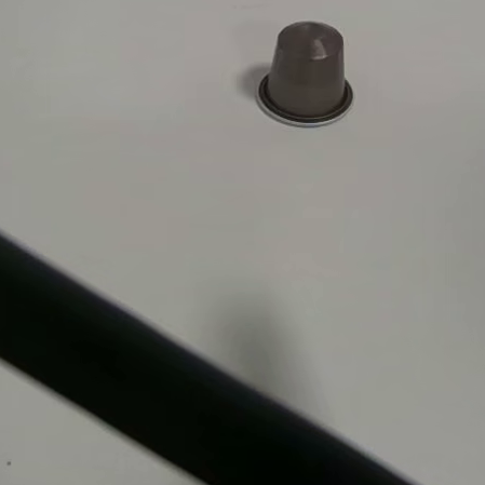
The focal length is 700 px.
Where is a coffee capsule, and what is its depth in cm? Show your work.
Pixel: (306, 71)
Endpoints: (305, 22), (305, 125)
Size in pixels = 125 - 22 = 103 px
Real size ≈ 4.4 cm
Depth = focal length · real size / size in pixels = 700 · 4.4 / 103 = 29.9 cm
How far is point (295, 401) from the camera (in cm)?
22.2
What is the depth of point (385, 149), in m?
0.286
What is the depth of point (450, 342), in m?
0.230
